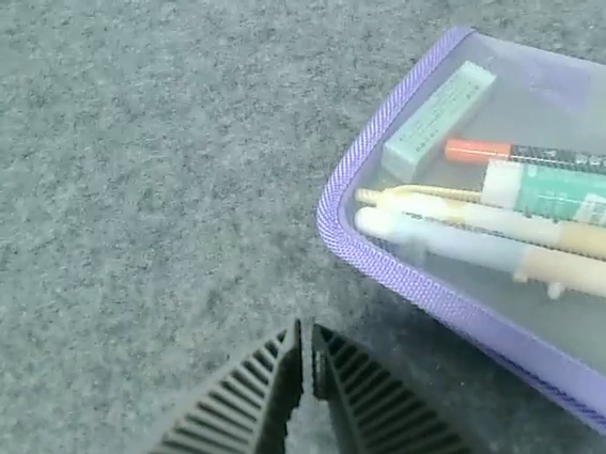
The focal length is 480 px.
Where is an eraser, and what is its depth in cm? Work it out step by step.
Location: (438, 120)
Endpoints: (420, 106), (450, 131)
Apparent span = √((450 − 420)² + (131 − 106)²) = 39 px
True span ≈ 1.8 cm
Depth = focal length × true span ÷ apparent span = 480 × 1.8 ÷ 39 = 22.2 cm
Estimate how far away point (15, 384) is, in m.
0.190
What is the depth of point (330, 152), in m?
0.222
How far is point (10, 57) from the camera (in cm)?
28.6
